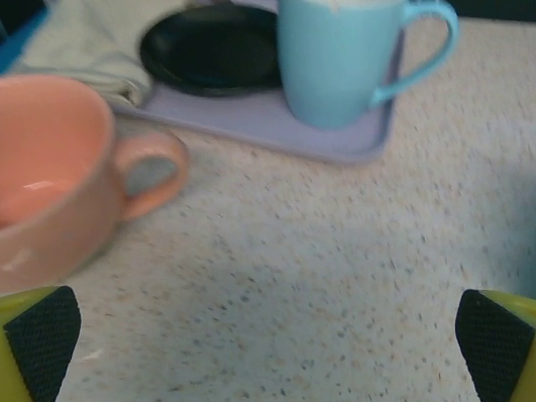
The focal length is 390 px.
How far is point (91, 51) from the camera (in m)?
0.34
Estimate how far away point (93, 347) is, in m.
0.20
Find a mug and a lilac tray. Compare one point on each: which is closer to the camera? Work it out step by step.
Mug: at (343, 34), depth ≈ 23.0 cm
Lilac tray: at (241, 121), depth ≈ 30.8 cm
Depths: 23.0 < 30.8
Closer to the camera: mug
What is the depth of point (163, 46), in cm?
34.3
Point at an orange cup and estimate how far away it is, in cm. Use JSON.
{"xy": [19, 176], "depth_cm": 23.0}
